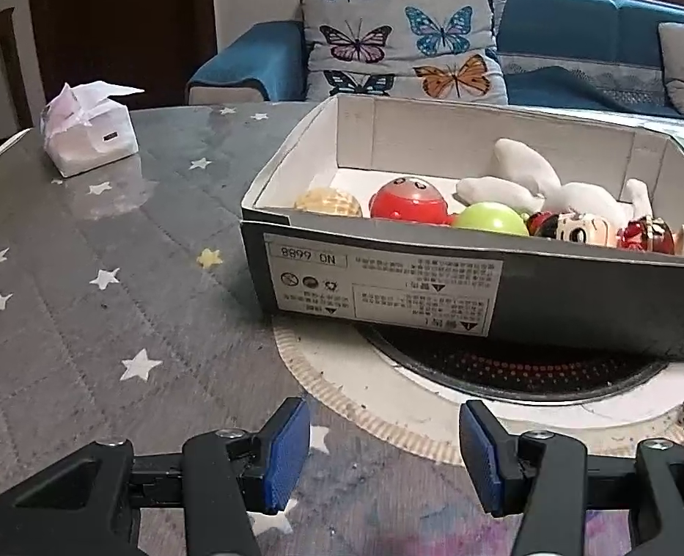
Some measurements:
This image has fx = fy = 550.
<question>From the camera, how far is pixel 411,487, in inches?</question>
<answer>Somewhere near 8.7 in.</answer>
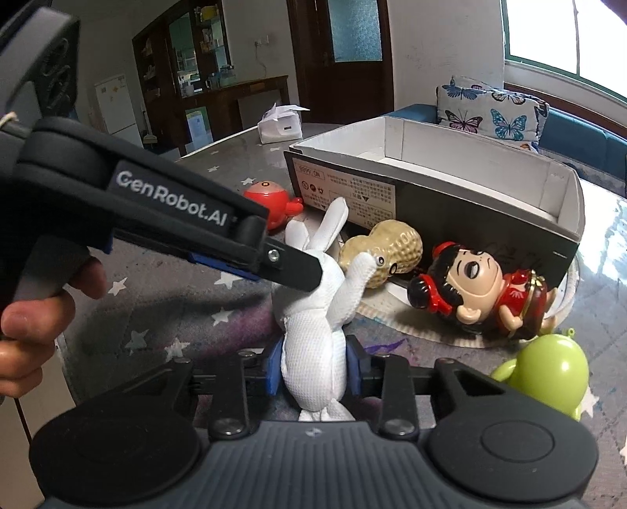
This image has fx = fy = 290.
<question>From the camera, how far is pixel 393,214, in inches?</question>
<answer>Somewhere near 9.1 in.</answer>
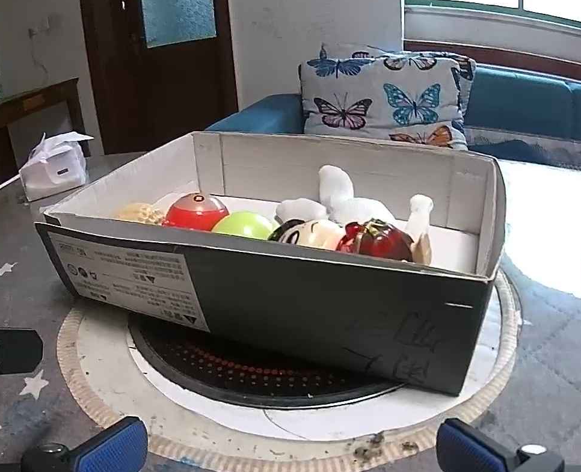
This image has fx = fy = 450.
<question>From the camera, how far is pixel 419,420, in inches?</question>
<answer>Somewhere near 7.5 in.</answer>
